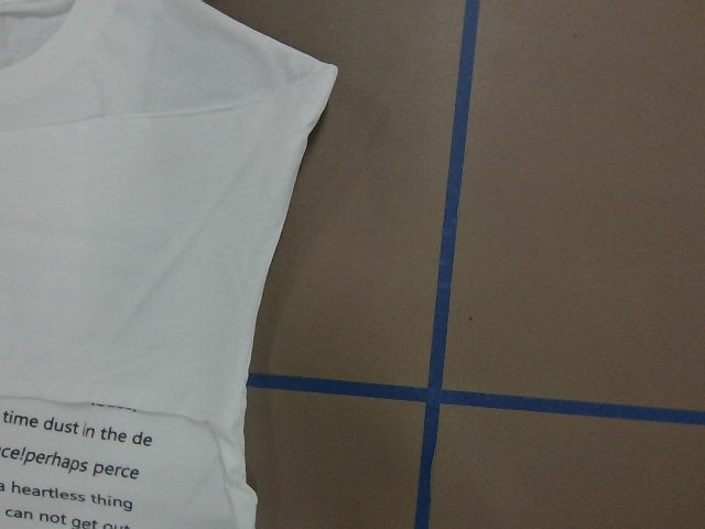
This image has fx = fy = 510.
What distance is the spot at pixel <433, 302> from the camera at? about 362 millimeters
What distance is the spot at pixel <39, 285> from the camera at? about 356 millimeters
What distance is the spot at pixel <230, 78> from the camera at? about 360 millimeters
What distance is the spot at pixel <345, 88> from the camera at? about 363 millimeters
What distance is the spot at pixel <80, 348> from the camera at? about 355 millimeters
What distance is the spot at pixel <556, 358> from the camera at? about 362 millimeters
